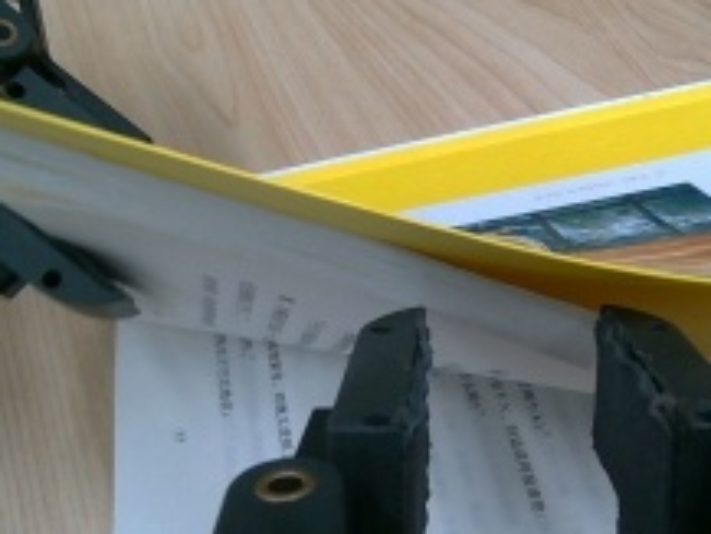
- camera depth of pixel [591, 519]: 0.157m
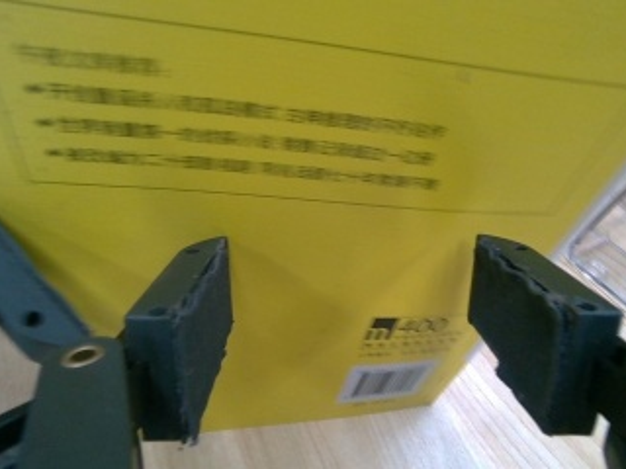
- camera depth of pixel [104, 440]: 0.049m
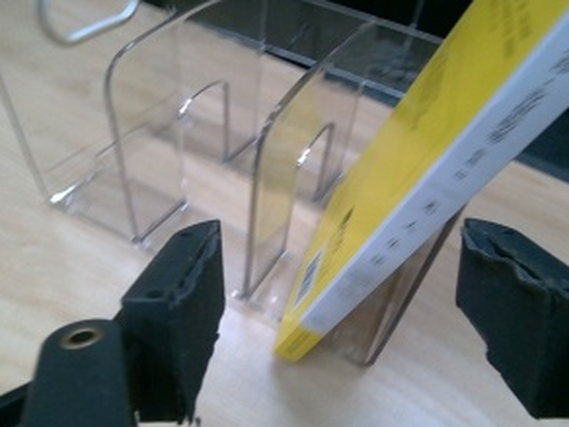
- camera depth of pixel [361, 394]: 0.220m
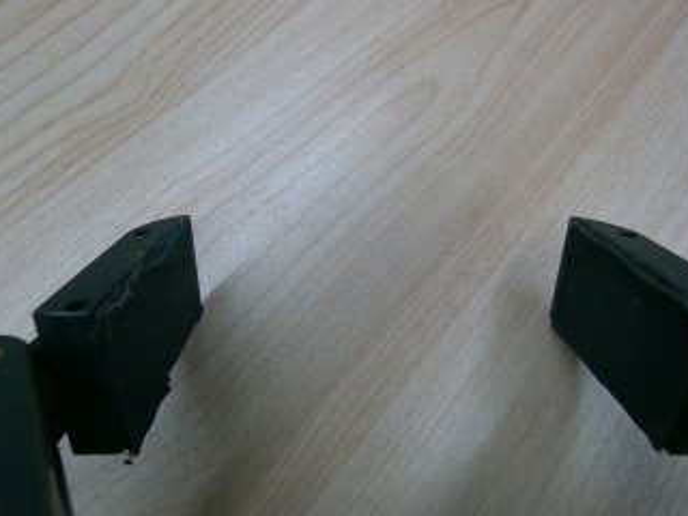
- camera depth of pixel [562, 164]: 0.119m
